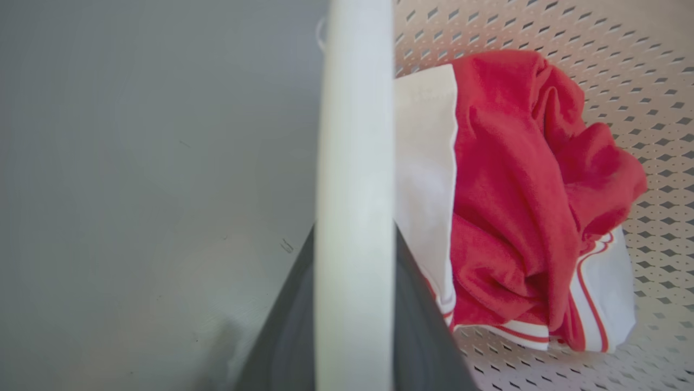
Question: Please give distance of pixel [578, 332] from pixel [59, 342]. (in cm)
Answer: 31.1 centimetres

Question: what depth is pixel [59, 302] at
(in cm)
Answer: 15.7 centimetres

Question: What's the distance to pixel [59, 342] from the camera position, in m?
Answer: 0.156 metres

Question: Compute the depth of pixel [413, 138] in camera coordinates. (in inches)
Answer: 4.8 inches

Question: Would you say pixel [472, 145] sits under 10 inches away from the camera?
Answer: yes

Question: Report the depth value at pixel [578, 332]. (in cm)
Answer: 13.7 centimetres

